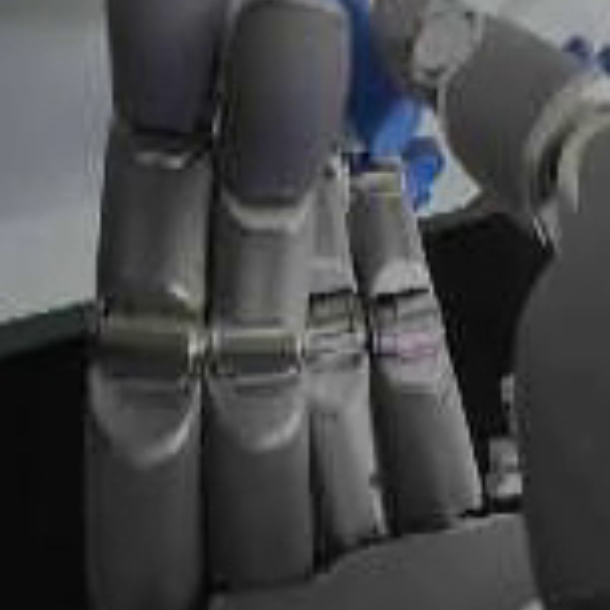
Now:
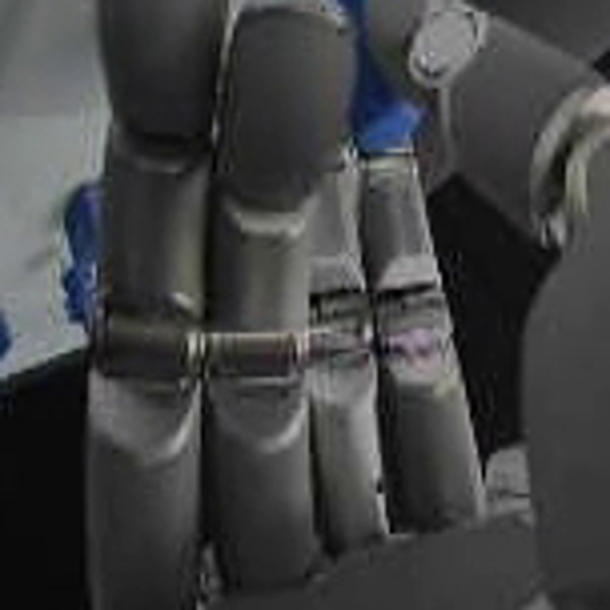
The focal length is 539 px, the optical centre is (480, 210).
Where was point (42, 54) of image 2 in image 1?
out of view
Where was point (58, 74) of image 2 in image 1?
out of view
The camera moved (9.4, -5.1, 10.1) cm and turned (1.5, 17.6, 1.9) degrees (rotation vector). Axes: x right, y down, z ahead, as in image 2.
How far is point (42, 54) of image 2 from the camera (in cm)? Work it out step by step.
In image 1: out of view, so can't triangulate
Depth ≈ 10.0 cm
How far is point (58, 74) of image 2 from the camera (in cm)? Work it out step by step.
In image 1: out of view, so can't triangulate
Depth ≈ 10.9 cm
